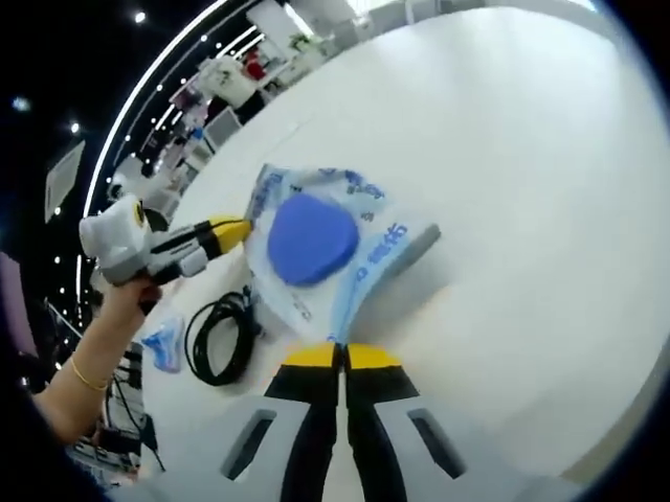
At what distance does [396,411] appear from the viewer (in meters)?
0.06

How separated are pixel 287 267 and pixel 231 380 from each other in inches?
4.79

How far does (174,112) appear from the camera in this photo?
3425mm

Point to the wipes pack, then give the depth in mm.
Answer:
(314,241), 164 mm

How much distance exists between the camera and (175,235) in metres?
0.20

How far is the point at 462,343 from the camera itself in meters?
0.10

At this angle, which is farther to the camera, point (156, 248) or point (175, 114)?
point (175, 114)

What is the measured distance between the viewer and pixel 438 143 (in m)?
0.18

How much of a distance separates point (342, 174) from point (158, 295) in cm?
23.8

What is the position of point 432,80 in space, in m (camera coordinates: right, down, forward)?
(0.142, -0.254, 0.243)

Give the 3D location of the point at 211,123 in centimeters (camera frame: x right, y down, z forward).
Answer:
(-130.9, -126.8, 174.8)

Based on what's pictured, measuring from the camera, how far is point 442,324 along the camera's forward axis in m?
0.12

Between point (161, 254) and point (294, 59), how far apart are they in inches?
118.67

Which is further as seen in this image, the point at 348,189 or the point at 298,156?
the point at 298,156

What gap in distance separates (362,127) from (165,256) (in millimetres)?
283

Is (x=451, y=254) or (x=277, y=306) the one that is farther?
(x=277, y=306)

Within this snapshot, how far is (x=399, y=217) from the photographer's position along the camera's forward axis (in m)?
0.13

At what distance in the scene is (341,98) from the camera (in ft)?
1.19
